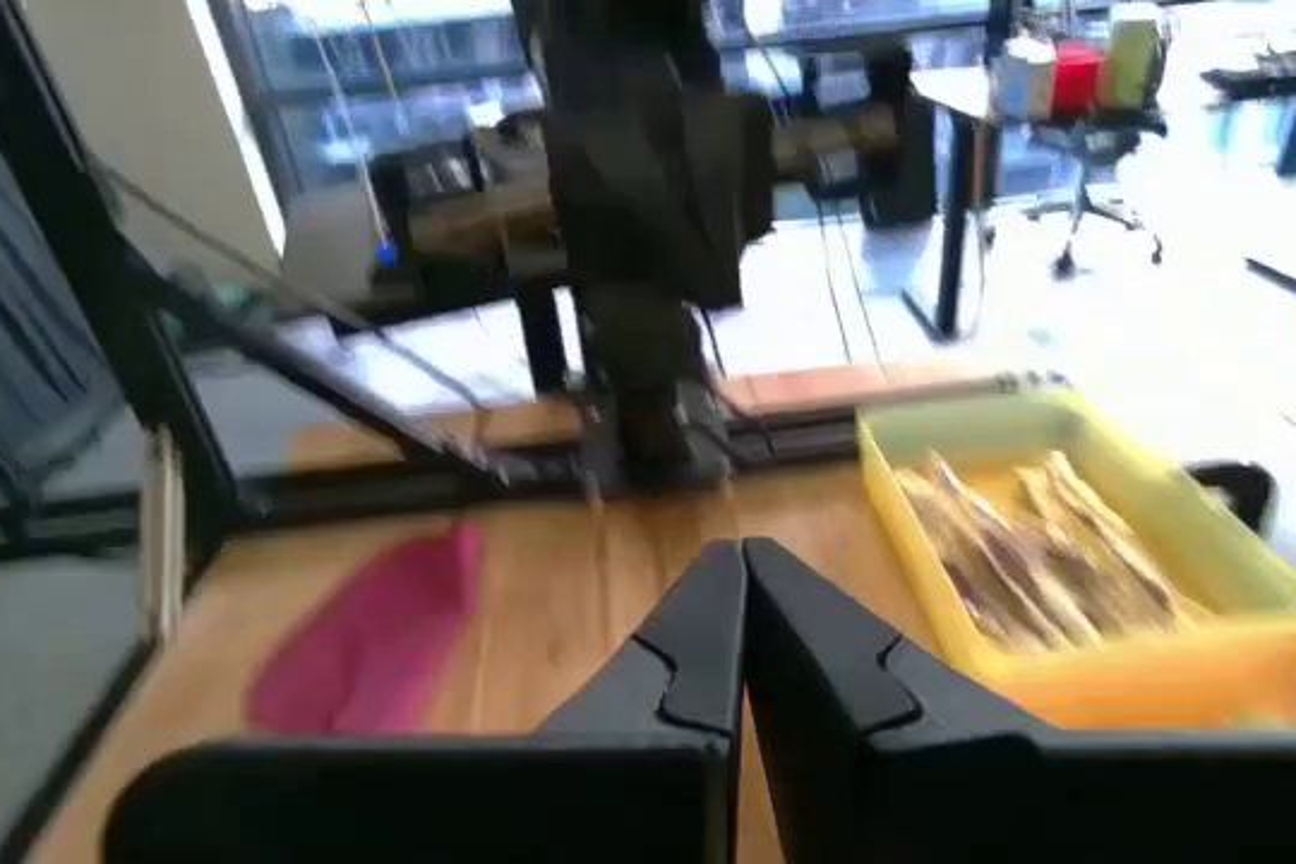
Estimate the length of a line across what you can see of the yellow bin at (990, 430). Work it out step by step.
True span ≈ 27.8 cm
Edge pixels: (879, 409), (1208, 688)
Apparent span = √((1208 − 879)² + (688 − 409)²) = 431 px
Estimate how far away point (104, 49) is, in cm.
283.3
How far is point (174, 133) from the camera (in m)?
3.002
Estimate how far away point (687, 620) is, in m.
0.077
